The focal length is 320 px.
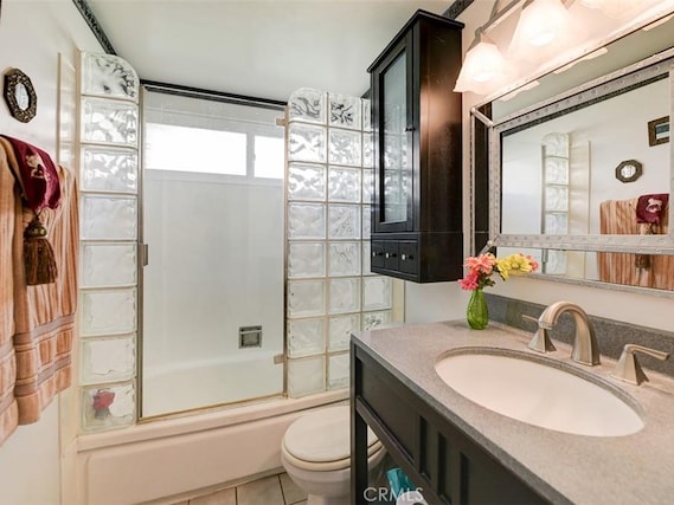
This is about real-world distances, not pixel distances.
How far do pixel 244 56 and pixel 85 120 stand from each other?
2.61 ft

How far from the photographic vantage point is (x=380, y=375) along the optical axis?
0.87m

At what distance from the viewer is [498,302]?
1140mm

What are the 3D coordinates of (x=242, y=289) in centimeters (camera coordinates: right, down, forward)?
(-69, 27, 239)

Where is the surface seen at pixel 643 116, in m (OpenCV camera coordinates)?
(0.75, -0.33, 0.74)

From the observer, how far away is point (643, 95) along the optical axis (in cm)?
74

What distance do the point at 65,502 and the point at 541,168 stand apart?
87.6 inches

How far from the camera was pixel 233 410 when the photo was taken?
162 centimetres

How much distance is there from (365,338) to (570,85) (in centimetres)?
98

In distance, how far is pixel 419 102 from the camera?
1.22m

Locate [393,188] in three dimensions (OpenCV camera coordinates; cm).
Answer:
(26, -29, 143)

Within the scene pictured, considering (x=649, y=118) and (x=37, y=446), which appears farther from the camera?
(x=37, y=446)

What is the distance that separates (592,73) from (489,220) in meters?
0.52

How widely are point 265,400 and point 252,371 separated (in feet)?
1.97

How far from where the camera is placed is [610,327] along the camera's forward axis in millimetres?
795

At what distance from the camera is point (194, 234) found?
7.53ft

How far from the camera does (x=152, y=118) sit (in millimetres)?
2057

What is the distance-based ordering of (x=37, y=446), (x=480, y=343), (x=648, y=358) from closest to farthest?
(x=648, y=358)
(x=480, y=343)
(x=37, y=446)

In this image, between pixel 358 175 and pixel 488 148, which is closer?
pixel 488 148

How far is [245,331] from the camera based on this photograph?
239cm

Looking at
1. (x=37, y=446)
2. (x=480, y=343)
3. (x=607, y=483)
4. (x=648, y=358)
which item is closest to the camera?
(x=607, y=483)

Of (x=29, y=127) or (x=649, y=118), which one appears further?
(x=29, y=127)

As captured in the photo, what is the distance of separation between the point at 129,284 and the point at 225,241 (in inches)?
34.1
